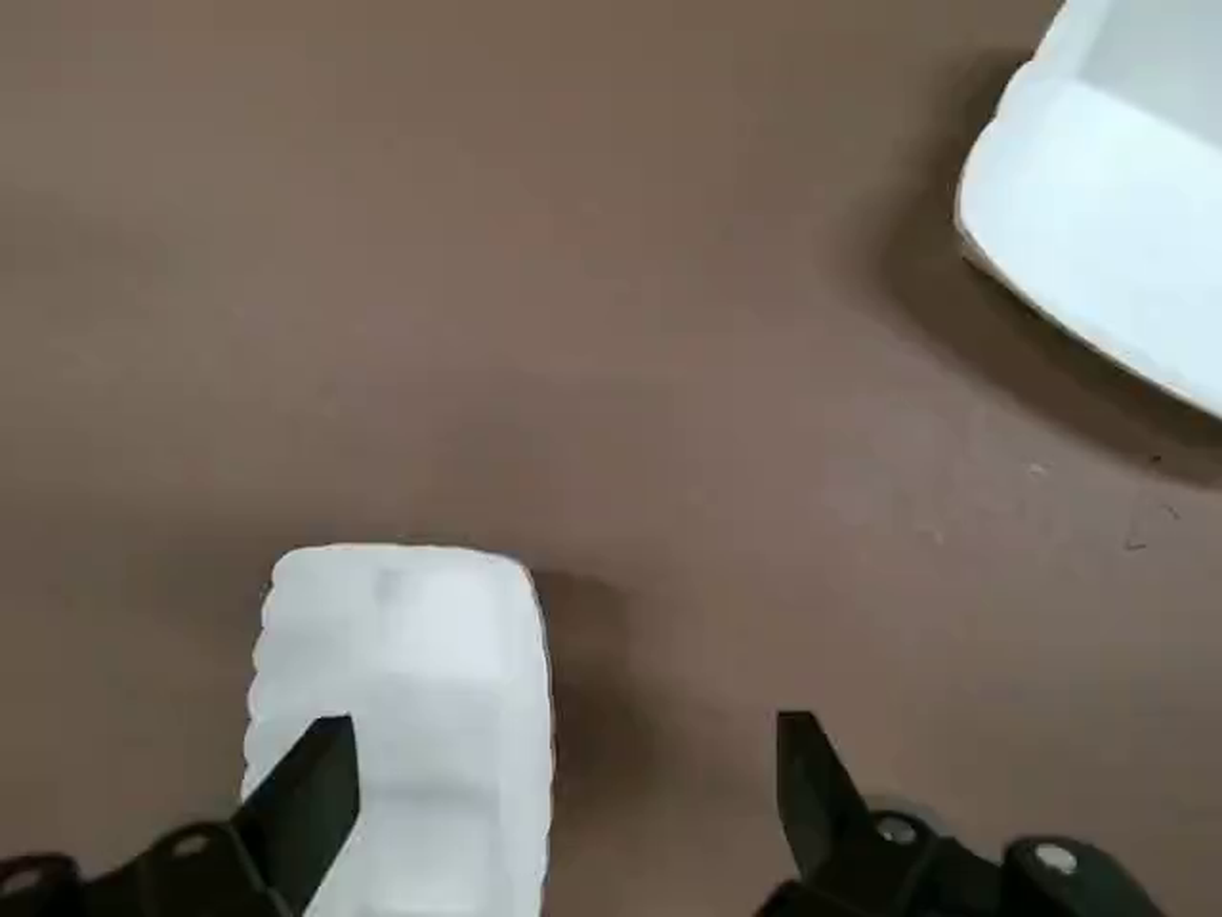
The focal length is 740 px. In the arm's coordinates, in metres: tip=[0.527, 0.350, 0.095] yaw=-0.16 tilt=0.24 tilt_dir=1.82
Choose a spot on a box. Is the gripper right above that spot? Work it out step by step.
Box: pixel (1117, 191)
Going straight down, the gripper lands at: (614, 655)
Gap right in the image ≈ 0.165 m
Gap up in the image ≈ 0.148 m
Image right, in the arm's axes = (cos(yaw), sin(yaw)) = (cos(-0.16), sin(-0.16)) = (0.987, -0.159)
Image up, in the arm's axes = (-sin(yaw), cos(yaw)) = (0.159, 0.987)
Move = gap right × image right + gap up × image up = 0.165 × (0.987, -0.159) + 0.148 × (0.159, 0.987) = (0.186, 0.120) m
Goal = tip + move = (0.527, 0.350) + (0.186, 0.120) = (0.713, 0.470) m
Distance to move = √(0.186² + 0.120²) = 0.221 m
Lined up (within 0.02 m)? 0.221 ≥ 0.02, so no
